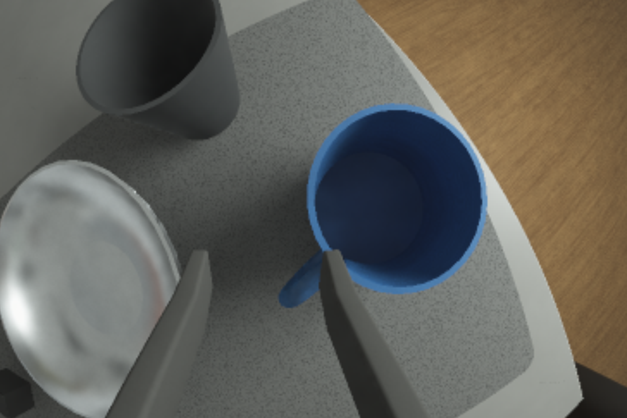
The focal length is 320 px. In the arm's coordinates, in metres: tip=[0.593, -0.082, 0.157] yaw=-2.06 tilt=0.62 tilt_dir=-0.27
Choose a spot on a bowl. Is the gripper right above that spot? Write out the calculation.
Bowl: at (81, 281)
Spot straight below the gripper: (287, 249)
Gap right in the picture ≈ -0.178 m
Gap up in the picture ≈ -0.035 m
Picture right, in the arm's axes = (cos(yaw), sin(yaw)) = (cos(-2.06), sin(-2.06)) = (-0.470, -0.883)
Picture up, in the arm's axes = (-sin(yaw), cos(yaw)) = (0.883, -0.470)
Move = gap right · picture right + gap up · picture up = -0.178 · (-0.470, -0.883) + (-0.035) · (0.883, -0.470) = (0.053, 0.174) m
New position = tip + move = (0.593, -0.082) + (0.053, 0.174) = (0.646, 0.092) m
Length of the move = √(0.053² + 0.174²) = 0.182 m
Lined up (within 0.02 m)? 0.182 ≥ 0.02, so no
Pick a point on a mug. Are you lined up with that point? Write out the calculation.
Mug: at (393, 202)
Spot straight below the gripper: (287, 249)
Gap right in the picture ≈ 0.074 m
Gap up in the picture ≈ 0.031 m
Picture right, in the arm's axes = (cos(yaw), sin(yaw)) = (cos(-2.06), sin(-2.06)) = (-0.470, -0.883)
Picture up, in the arm's axes = (-sin(yaw), cos(yaw)) = (0.883, -0.470)
Move = gap right · picture right + gap up · picture up = 0.074 · (-0.470, -0.883) + 0.031 · (0.883, -0.470) = (-0.007, -0.080) m
New position = tip + move = (0.593, -0.082) + (-0.007, -0.080) = (0.586, -0.162) m
Length of the move = √((-0.007)² + (-0.080)²) = 0.080 m
Lined up (within 0.02 m)? 0.080 ≥ 0.02, so no
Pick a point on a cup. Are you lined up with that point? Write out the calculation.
Cup: at (159, 57)
Spot straight below the gripper: (287, 249)
Gap right in the picture ≈ -0.088 m
Gap up in the picture ≈ 0.136 m
Picture right, in the arm's axes = (cos(yaw), sin(yaw)) = (cos(-2.06), sin(-2.06)) = (-0.470, -0.883)
Picture up, in the arm's axes = (-sin(yaw), cos(yaw)) = (0.883, -0.470)
Move = gap right · picture right + gap up · picture up = -0.088 · (-0.470, -0.883) + 0.136 · (0.883, -0.470) = (0.161, 0.014) m
New position = tip + move = (0.593, -0.082) + (0.161, 0.014) = (0.754, -0.068) m
Length of the move = √(0.161² + 0.014²) = 0.162 m
Lined up (within 0.02 m)? 0.162 ≥ 0.02, so no
